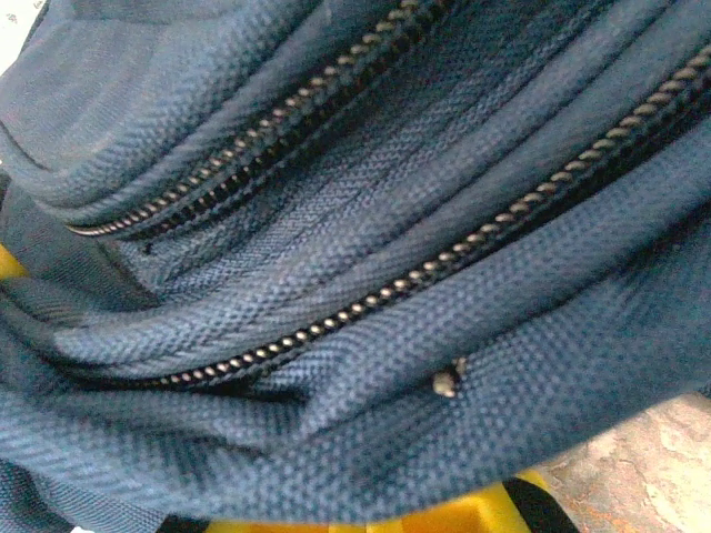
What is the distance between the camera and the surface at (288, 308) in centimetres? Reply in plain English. Around 7.3 centimeters.
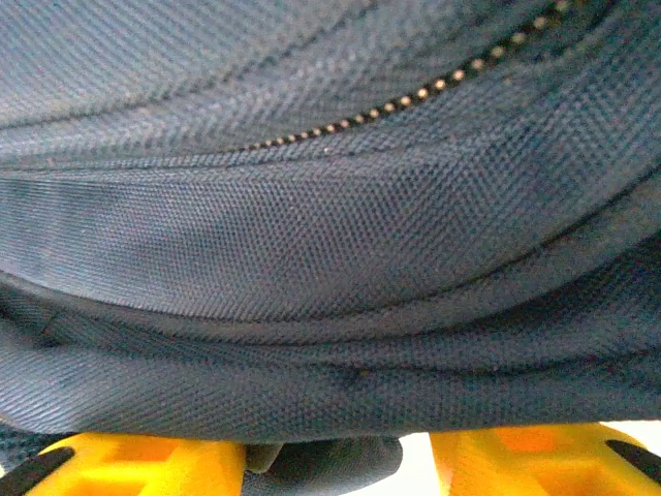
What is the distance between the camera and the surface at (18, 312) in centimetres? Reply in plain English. Around 7.8 centimeters.
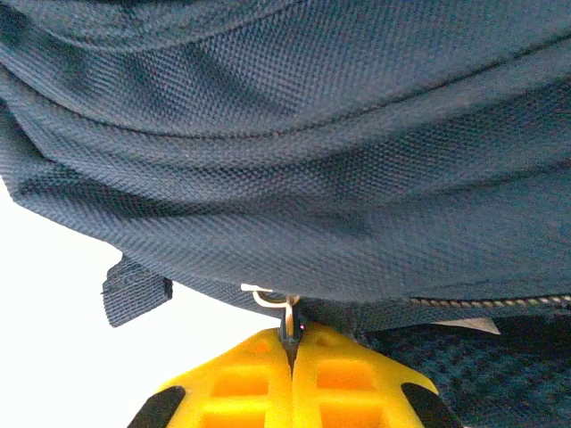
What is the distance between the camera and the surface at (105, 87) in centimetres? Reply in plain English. Around 6.1 centimeters.
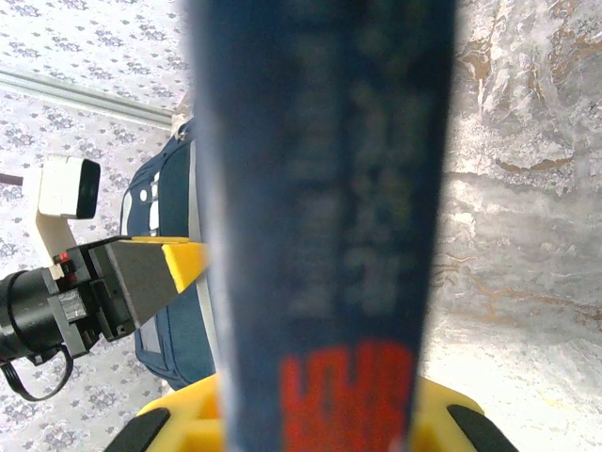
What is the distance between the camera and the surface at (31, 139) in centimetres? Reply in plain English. Around 75.6 centimeters.
